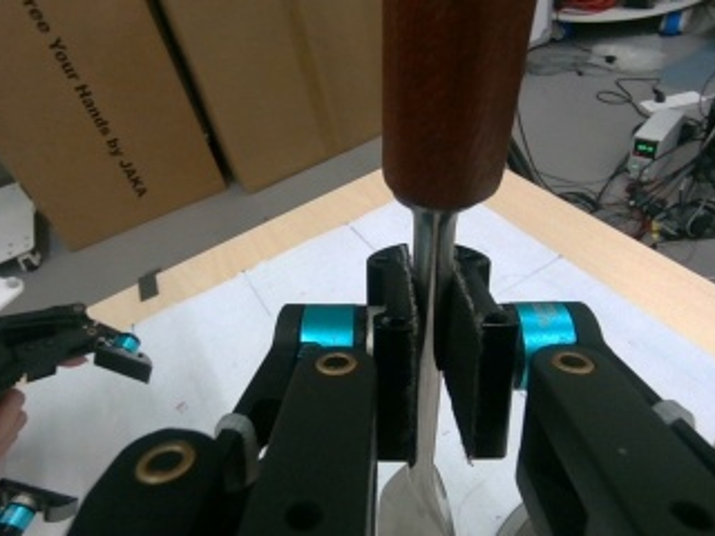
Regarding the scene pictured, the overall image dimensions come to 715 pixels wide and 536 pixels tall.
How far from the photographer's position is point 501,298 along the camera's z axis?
428mm

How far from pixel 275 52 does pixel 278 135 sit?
0.969 feet

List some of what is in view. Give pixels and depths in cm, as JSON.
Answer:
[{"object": "dark red-brown wooden handle", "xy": [454, 101], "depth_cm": 7.1}]

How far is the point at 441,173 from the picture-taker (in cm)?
7.8

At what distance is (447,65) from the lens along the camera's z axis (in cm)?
6.8

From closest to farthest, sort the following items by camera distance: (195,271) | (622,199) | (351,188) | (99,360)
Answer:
(99,360) < (195,271) < (351,188) < (622,199)

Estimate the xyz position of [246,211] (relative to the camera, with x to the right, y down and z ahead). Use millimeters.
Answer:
(-413, -213, 1833)

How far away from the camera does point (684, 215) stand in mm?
1350

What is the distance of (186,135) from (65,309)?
162.5 centimetres

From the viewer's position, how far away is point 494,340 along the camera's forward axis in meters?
0.08

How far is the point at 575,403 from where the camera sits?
0.195 ft

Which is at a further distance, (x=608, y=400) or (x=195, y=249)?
(x=195, y=249)

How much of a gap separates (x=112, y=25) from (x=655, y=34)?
2412 mm

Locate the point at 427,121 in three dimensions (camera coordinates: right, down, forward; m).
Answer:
(0.011, -0.022, 0.074)

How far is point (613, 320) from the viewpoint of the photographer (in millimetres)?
387

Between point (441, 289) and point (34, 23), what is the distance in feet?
5.89

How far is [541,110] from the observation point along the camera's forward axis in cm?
201.4

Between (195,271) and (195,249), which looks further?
(195,249)
